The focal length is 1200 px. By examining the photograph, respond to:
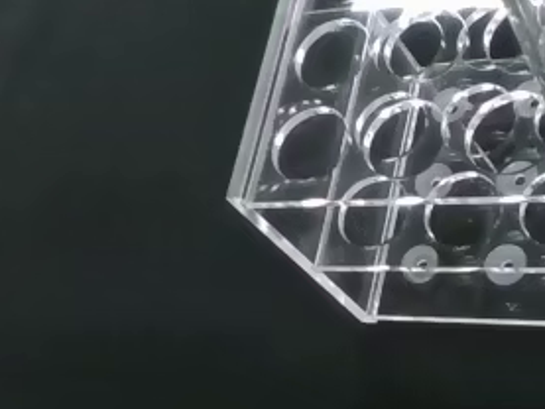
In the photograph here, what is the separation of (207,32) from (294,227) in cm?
14.2

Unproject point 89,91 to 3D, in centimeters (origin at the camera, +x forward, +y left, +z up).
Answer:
(43.3, 6.6, 4.1)

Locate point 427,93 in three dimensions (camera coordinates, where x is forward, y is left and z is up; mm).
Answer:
(348, -45, 32)

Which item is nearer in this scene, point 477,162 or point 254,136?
point 254,136

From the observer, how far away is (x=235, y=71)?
40.2 centimetres

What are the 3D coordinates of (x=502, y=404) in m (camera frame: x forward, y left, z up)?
(0.303, -0.057, -0.050)

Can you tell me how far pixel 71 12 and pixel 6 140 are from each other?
0.187ft

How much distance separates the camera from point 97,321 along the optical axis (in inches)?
15.01

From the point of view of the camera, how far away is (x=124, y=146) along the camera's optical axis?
412mm

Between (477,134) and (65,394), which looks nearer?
(477,134)

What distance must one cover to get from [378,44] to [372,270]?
5.9 cm

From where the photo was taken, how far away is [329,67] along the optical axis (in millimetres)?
300

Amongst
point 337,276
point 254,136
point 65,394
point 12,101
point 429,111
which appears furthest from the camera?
point 12,101

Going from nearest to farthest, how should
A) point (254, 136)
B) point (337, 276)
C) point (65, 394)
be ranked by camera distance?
point (254, 136) → point (337, 276) → point (65, 394)

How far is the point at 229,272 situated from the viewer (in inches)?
14.33

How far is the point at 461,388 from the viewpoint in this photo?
310 millimetres

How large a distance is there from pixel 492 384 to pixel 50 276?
6.39 inches

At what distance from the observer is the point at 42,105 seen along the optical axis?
0.443 m

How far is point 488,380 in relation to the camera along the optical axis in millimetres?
307

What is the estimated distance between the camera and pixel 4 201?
42.9 centimetres

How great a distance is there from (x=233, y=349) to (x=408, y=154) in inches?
3.00

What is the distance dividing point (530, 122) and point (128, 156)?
0.144 meters

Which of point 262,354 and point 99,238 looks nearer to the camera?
point 262,354
